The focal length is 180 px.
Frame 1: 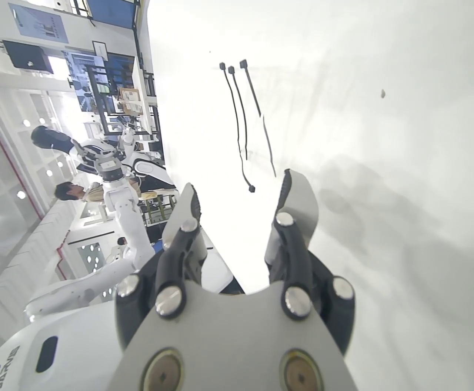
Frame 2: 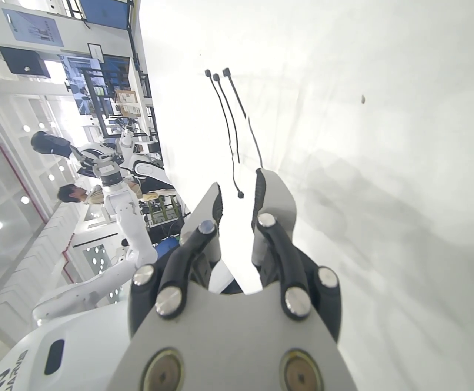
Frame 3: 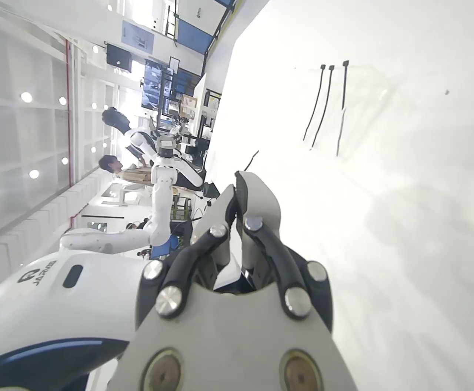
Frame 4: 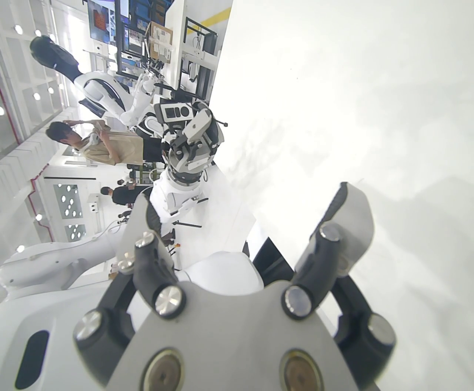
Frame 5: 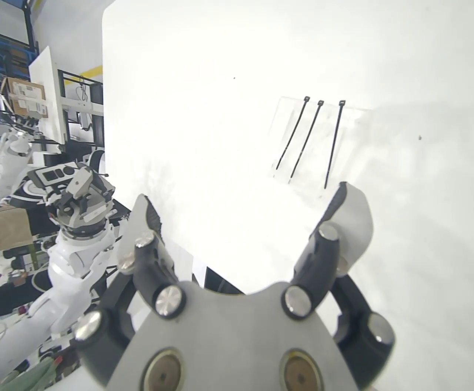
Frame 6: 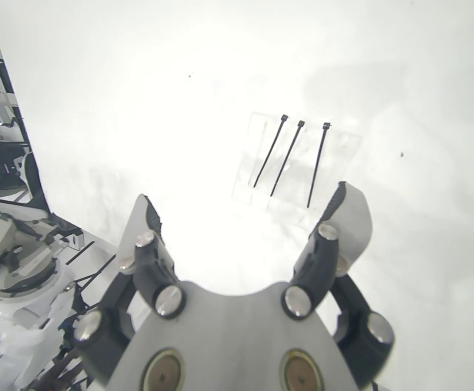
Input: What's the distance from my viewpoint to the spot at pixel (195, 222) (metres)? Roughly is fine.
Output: around 0.3 m
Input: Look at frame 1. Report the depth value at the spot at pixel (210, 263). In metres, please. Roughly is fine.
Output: around 0.6 m
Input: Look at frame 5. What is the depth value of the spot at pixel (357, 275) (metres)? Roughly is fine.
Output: around 0.2 m
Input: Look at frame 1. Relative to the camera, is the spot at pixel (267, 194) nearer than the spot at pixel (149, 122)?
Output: yep
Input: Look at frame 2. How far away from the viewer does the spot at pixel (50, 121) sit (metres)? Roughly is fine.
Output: around 4.3 m
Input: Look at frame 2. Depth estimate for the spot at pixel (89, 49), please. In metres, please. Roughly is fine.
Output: around 3.7 m
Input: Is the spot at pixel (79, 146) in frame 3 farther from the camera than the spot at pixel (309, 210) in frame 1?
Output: yep
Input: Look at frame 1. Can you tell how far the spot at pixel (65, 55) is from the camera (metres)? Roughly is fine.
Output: around 3.7 m
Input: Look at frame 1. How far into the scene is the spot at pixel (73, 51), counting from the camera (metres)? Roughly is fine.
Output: around 3.7 m
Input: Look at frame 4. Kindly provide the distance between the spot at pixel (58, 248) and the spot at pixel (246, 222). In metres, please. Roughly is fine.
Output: around 1.3 m
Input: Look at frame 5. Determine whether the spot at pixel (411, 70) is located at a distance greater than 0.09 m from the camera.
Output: yep
